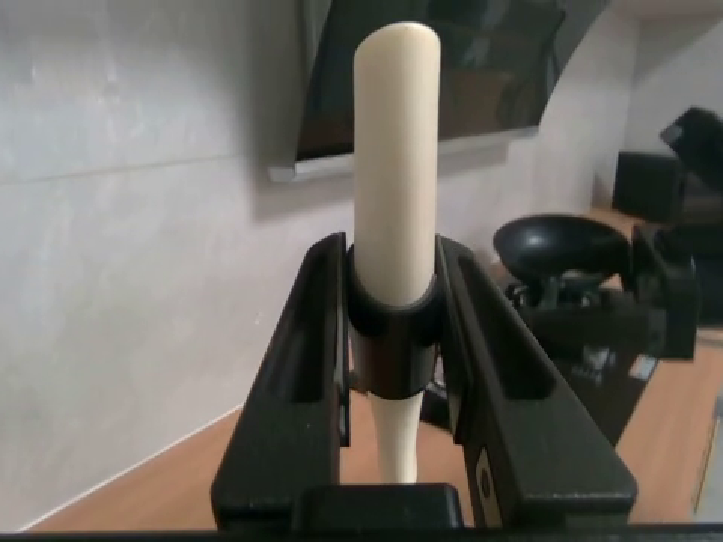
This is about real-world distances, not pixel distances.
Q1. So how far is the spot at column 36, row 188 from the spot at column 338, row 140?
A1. That's roughly 36.7 centimetres.

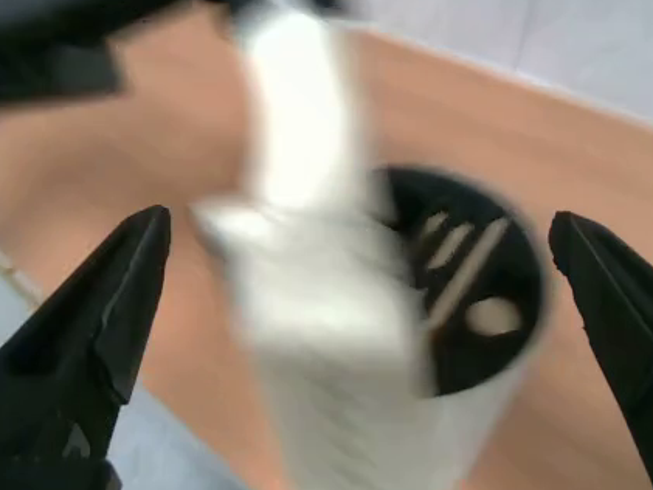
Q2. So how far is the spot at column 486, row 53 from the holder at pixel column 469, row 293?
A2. That's roughly 55.9 centimetres.

